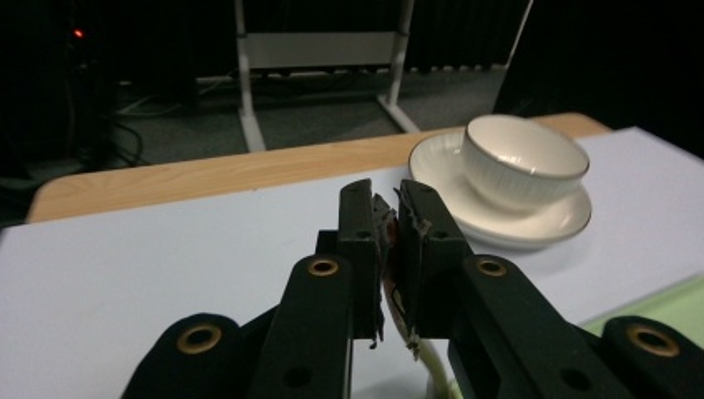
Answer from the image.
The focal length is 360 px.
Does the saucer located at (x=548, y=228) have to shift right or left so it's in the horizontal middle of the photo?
left

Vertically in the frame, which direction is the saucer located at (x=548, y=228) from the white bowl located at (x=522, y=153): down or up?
down

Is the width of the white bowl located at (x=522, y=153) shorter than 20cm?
Yep.

